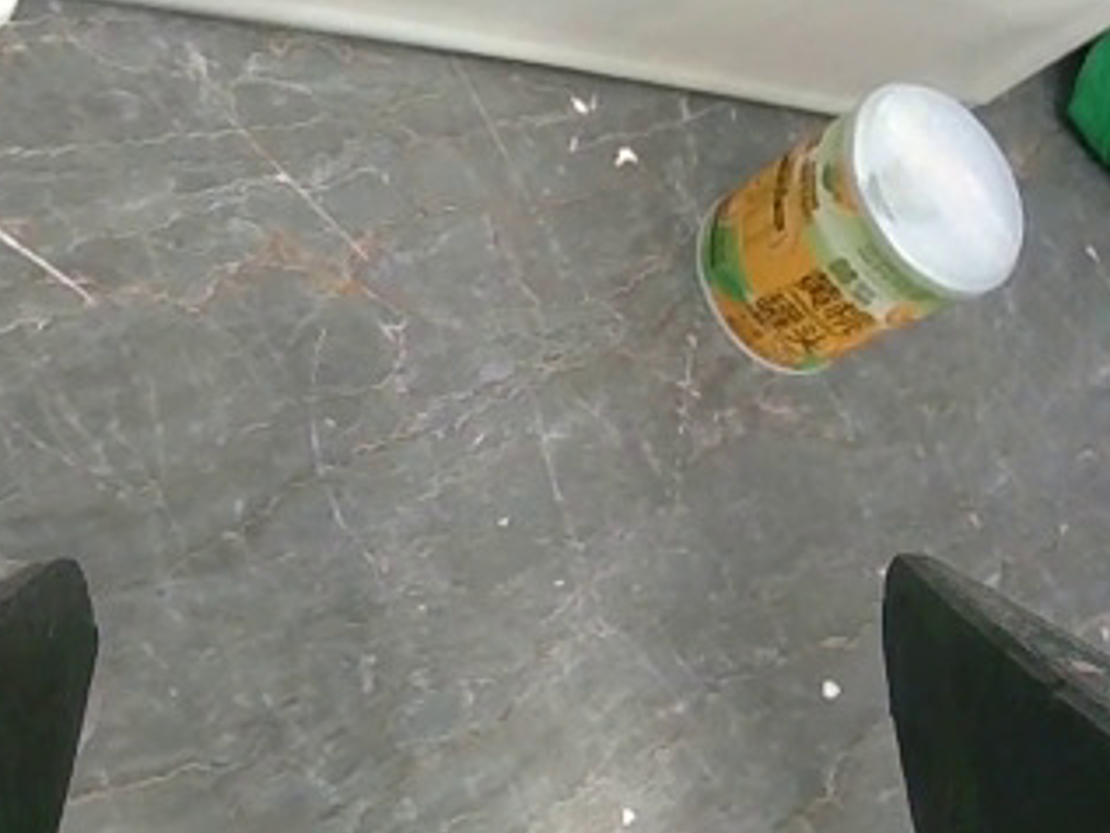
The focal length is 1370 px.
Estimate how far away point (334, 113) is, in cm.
43.9
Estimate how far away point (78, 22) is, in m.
0.40
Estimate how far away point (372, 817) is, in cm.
37.2
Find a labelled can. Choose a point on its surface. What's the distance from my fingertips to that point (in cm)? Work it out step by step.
Where the fingertips would meet: at (478, 588), depth: about 14.9 cm
Labelled can: at (887, 222), depth: about 43.2 cm
Forward = object depth - fingertip depth = 43.2 - 14.9 = 28.3 cm
Right of the fingertips: about 12.5 cm
Down from the fingertips: about -7.9 cm
Distance = sqrt(forward^2 + right^2 + down^2) = sqrt(28.3^2 + 12.5^2 + (-7.9)^2) = 31.9 cm
